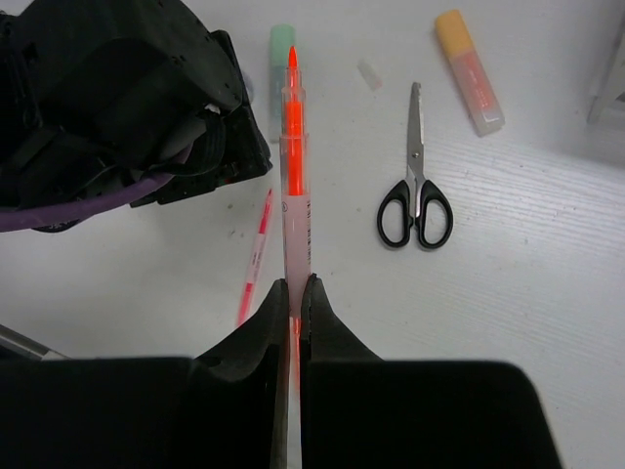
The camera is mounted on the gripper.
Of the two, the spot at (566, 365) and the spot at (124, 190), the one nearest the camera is the spot at (124, 190).
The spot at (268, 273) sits 37 cm from the camera.
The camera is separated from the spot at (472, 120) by 35 cm.
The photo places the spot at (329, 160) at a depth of 37 cm.
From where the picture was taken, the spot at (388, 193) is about 35 cm away.
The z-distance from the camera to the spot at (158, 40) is 13 cm.
